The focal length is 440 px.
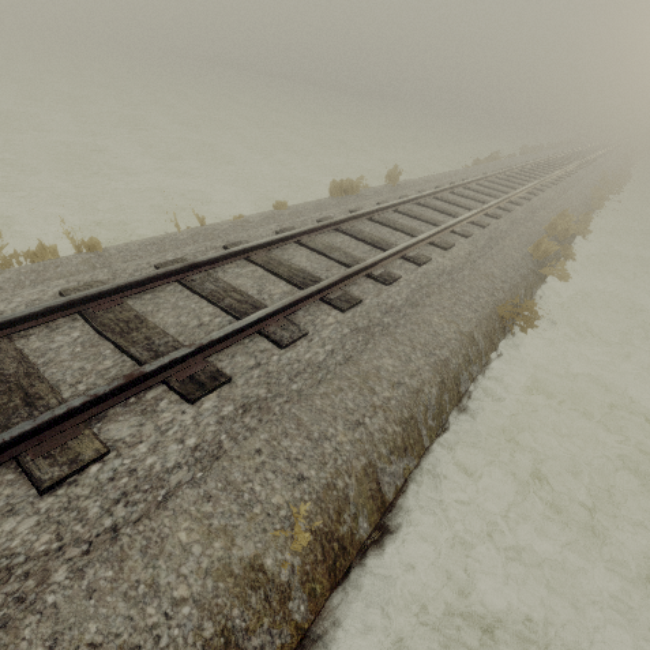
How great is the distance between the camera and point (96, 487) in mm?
3289

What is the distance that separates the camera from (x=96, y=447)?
11.4ft

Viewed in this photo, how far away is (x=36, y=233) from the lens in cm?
865

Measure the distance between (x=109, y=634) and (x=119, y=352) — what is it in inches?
101

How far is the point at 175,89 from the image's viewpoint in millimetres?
32744

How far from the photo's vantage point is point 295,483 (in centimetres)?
396

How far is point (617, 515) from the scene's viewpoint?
20.5 feet

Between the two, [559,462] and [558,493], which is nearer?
[558,493]

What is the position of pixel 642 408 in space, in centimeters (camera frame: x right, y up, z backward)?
(557, -140, -857)

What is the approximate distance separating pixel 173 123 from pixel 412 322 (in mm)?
20731

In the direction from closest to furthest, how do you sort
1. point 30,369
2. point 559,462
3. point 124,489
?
point 124,489, point 30,369, point 559,462

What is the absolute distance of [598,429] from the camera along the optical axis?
771 centimetres

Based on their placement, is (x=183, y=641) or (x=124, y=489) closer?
(x=183, y=641)

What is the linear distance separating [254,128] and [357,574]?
26129mm

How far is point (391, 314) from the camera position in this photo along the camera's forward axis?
6.82 meters

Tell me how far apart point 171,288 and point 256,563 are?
373cm

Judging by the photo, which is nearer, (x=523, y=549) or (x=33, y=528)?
(x=33, y=528)

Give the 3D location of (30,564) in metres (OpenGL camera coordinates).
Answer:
(-1.92, -1.55, -2.81)

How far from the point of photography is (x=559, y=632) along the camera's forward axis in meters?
4.71

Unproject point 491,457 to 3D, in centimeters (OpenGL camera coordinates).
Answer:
(226, -179, -655)

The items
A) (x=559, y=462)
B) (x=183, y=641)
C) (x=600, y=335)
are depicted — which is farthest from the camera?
(x=600, y=335)

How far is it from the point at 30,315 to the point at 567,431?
7.76 metres
